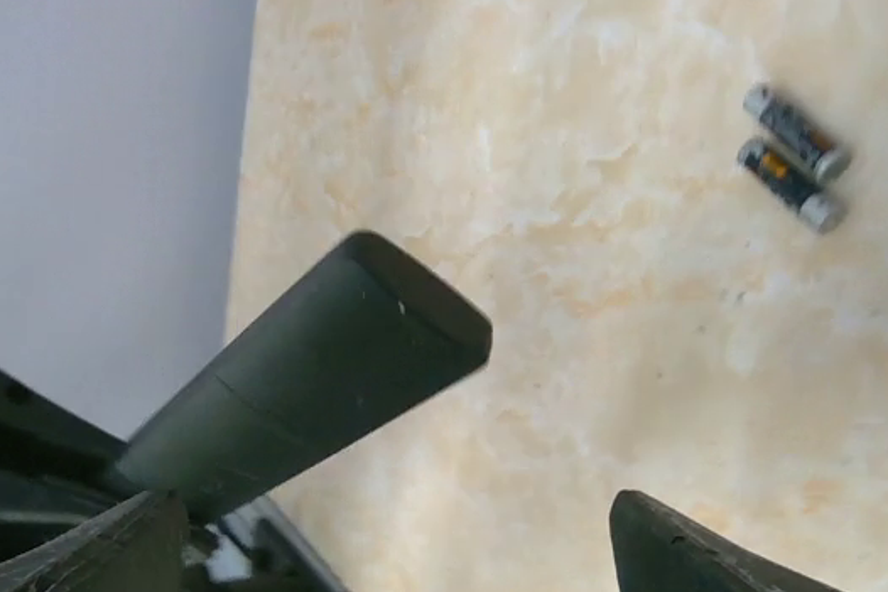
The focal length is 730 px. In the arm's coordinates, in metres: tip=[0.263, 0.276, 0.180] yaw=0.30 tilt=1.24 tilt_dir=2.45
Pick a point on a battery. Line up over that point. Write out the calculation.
Battery: at (787, 181)
Where the gripper would land: (820, 482)
Gap right in the picture ≈ -0.002 m
Gap up in the picture ≈ 0.099 m
Picture right, in the arm's axes = (cos(yaw), sin(yaw)) = (cos(0.30), sin(0.30)) = (0.955, 0.296)
Picture up, in the arm's axes = (-sin(yaw), cos(yaw)) = (-0.296, 0.955)
Move = gap right * picture right + gap up * picture up = -0.002 * (0.955, 0.296) + 0.099 * (-0.296, 0.955) = (-0.031, 0.094) m
Goal = tip + move = (0.263, 0.276) + (-0.031, 0.094) = (0.232, 0.370) m
Length of the move = sqrt((-0.031)^2 + 0.094^2) = 0.099 m
Lined up before moving (within 0.02 m)? 0.099 >= 0.02, so no
